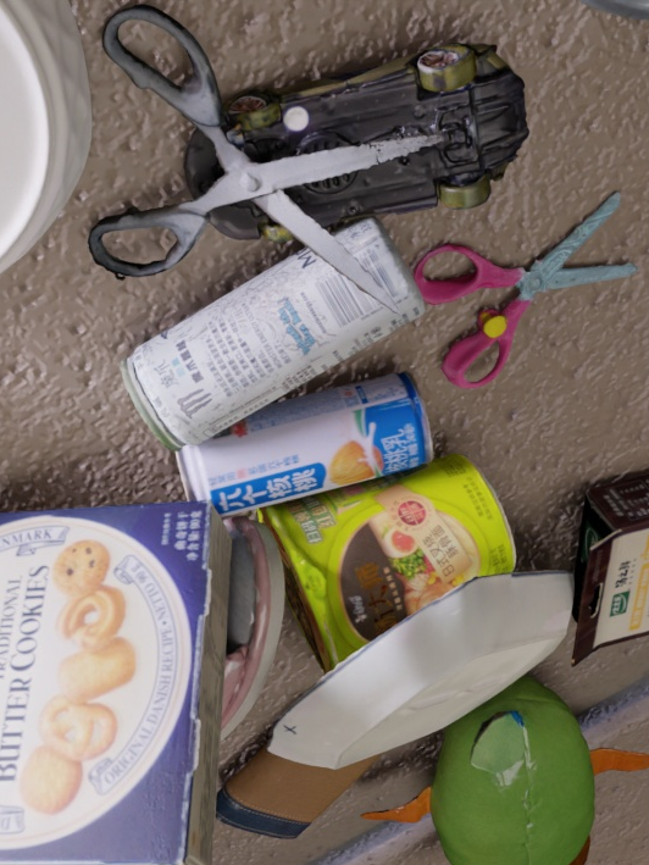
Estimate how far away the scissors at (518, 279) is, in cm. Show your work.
Opposite edges: (413, 269), (618, 207)
Physical size across the line of sight ≈ 11.4 cm
Apparent size = sqrt((618 - 413)^2 + (269 - 207)^2) = 214 px
Focal length ≈ 1120 px
Depth = focal length * physical size / apparent size = 1120 * 11.4 / 214 = 59.7 cm
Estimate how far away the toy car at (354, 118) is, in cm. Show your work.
Opposite edges: (184, 173), (527, 114)
Physical size across the line of sight ≈ 15.9 cm
Apparent size = sqrt((527 - 184)^2 + (173 - 114)^2) = 348 px
Depth = focal length * physical size / apparent size = 1120 * 15.9 / 348 = 51.2 cm
